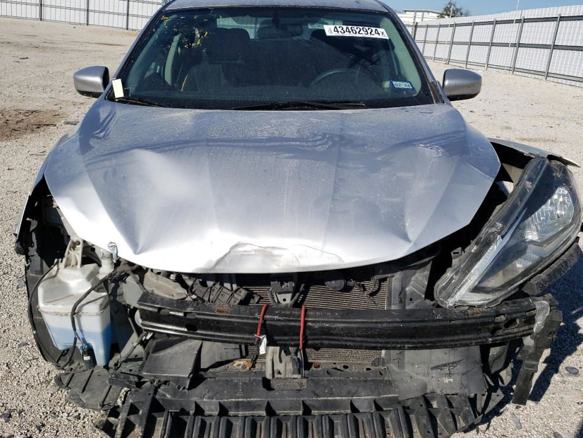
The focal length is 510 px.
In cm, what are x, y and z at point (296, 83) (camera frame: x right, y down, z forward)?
(2, -74, 276)

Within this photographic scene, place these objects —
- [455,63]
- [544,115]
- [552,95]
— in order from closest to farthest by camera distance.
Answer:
[544,115]
[552,95]
[455,63]

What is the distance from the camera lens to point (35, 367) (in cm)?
250

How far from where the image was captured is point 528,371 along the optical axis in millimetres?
1937

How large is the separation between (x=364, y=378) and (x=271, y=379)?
1.14ft

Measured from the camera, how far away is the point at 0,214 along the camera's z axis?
424 centimetres

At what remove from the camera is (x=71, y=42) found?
2280 cm

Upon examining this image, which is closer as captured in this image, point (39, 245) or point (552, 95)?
point (39, 245)

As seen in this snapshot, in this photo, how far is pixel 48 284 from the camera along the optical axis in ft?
6.62

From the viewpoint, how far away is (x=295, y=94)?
2.69 meters

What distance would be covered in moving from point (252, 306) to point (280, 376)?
351mm

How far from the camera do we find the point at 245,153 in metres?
2.03

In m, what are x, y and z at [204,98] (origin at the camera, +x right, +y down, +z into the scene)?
(-0.45, -0.63, 2.65)

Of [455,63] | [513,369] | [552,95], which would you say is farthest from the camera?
[455,63]

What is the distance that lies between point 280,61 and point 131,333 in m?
1.66

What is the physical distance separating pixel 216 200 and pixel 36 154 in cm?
501

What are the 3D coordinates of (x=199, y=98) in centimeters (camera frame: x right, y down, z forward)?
(-48, -63, 265)

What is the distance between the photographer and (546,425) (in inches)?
90.1

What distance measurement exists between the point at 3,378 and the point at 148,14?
39.5 metres

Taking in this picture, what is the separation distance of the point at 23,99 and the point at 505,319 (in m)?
9.76

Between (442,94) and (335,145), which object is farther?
(442,94)

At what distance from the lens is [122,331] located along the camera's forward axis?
2.08 metres

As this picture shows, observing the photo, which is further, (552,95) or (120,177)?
(552,95)
